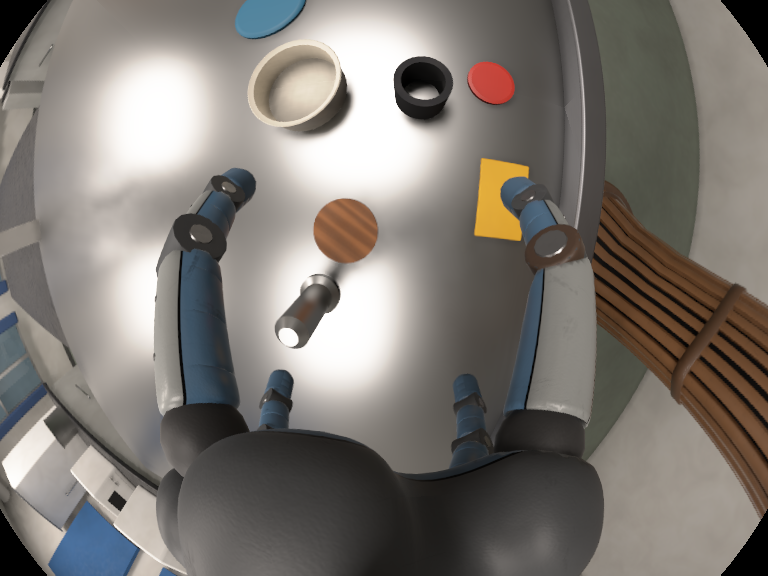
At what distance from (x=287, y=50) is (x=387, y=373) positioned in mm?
433

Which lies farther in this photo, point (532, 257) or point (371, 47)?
point (371, 47)

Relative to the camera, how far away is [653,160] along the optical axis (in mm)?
860

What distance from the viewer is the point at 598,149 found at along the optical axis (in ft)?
0.660

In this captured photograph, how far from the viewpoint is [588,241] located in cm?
24.1

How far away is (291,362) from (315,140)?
30.9cm

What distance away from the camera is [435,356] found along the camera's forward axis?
13.95 inches

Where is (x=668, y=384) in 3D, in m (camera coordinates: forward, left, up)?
(0.389, -0.771, -0.262)

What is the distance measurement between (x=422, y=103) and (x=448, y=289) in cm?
21.0

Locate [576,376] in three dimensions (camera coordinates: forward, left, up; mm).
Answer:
(47, -44, -20)

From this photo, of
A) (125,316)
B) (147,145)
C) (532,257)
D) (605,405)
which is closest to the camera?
(532,257)

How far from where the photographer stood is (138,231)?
0.320 m

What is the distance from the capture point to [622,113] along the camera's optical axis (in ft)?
2.645

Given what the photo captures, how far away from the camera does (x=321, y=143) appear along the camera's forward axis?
26.6cm

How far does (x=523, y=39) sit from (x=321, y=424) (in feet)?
2.168

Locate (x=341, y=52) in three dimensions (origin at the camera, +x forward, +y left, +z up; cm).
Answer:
(22.2, 4.9, 27.3)

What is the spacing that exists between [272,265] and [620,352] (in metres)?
2.127

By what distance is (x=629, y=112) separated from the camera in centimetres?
79.1

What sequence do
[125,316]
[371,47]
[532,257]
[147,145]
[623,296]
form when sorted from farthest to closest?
[623,296]
[125,316]
[147,145]
[371,47]
[532,257]

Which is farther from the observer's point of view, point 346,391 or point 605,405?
point 605,405

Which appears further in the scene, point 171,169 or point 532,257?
point 171,169

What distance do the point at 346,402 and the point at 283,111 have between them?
16.63 inches

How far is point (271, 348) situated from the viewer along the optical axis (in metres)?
0.373
